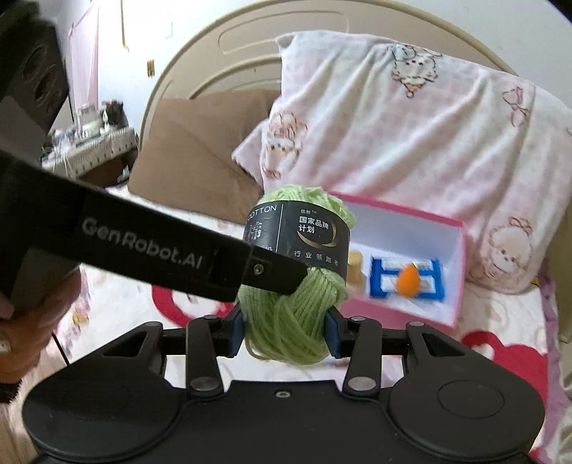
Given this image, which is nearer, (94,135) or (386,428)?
(386,428)

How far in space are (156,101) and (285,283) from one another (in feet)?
3.84

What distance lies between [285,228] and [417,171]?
0.37 m

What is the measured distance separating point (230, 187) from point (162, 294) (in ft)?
0.92

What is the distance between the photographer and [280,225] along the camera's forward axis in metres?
0.12

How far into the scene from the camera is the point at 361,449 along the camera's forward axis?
0.123 ft

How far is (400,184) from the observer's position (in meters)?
0.42

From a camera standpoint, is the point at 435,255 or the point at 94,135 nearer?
the point at 435,255

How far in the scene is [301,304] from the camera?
0.358ft

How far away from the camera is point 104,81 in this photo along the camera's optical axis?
1.30 meters

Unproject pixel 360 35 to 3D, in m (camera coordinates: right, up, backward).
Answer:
(0.148, 0.390, -0.364)

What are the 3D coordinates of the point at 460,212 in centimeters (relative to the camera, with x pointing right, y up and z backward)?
(28.8, 5.4, -35.7)

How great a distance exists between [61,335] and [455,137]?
2.673 ft

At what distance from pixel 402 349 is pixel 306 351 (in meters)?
0.04

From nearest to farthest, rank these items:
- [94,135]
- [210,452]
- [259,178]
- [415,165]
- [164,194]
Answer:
[210,452] < [415,165] < [259,178] < [164,194] < [94,135]

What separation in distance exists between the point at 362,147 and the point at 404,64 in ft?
0.57

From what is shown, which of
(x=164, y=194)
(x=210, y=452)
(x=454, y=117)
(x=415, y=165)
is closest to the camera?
(x=210, y=452)

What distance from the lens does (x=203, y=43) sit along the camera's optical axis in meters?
0.64

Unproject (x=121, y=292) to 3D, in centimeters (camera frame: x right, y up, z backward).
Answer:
(-33.8, -9.9, -49.3)

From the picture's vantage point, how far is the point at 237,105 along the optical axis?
598 mm

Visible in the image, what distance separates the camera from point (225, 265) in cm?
8.6

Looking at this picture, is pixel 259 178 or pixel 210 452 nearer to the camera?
pixel 210 452

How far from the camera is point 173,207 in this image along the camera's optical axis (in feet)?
2.34
